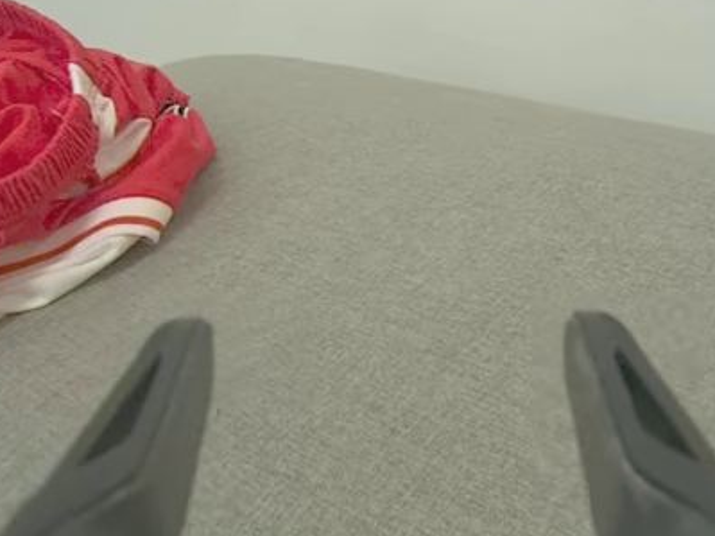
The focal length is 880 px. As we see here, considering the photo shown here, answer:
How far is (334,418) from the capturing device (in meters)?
0.27

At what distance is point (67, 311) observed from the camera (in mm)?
349

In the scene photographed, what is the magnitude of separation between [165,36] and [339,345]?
72.3 cm

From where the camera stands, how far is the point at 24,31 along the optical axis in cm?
40.1

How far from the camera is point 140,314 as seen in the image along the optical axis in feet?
1.10

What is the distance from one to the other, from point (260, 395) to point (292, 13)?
1.936ft

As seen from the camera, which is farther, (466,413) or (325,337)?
(325,337)

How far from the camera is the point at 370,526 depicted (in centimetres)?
23.3

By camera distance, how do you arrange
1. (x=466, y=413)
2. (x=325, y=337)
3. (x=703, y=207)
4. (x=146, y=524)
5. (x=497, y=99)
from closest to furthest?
1. (x=146, y=524)
2. (x=466, y=413)
3. (x=325, y=337)
4. (x=703, y=207)
5. (x=497, y=99)

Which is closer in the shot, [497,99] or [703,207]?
[703,207]

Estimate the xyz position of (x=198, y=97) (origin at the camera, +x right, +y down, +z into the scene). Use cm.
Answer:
(-9.6, -10.4, 54.6)

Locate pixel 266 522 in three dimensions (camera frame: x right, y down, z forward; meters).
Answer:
(-0.025, 0.071, 0.242)

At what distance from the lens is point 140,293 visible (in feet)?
1.14

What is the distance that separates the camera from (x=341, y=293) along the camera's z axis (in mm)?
324

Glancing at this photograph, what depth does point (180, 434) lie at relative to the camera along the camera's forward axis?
0.10 meters

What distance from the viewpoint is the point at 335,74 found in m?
0.55

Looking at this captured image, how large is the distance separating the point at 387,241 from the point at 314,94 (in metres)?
0.20

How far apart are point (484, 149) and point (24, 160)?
201 mm

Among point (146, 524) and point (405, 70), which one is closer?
point (146, 524)

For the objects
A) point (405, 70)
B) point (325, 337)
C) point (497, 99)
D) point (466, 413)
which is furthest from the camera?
point (405, 70)

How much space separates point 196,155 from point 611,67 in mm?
352

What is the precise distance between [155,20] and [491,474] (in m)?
0.81

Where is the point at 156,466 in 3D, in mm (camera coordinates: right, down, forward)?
(-20, 20, 88)
